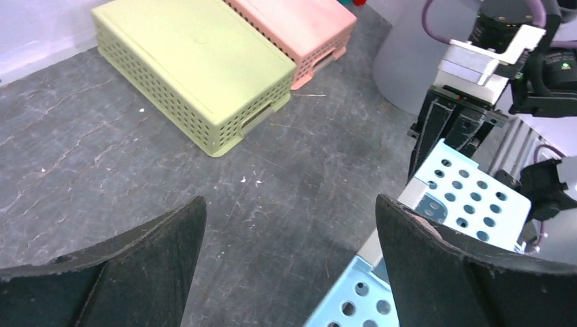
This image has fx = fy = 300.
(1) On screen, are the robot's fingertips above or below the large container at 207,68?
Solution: The robot's fingertips appear below the large container at 207,68 in the camera image.
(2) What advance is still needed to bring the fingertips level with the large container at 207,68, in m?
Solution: 0.319 m in the pointing direction.
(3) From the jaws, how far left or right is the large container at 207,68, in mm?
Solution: 127 mm to the left to line up with the large container at 207,68.
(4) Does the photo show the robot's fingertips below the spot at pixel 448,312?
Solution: No.
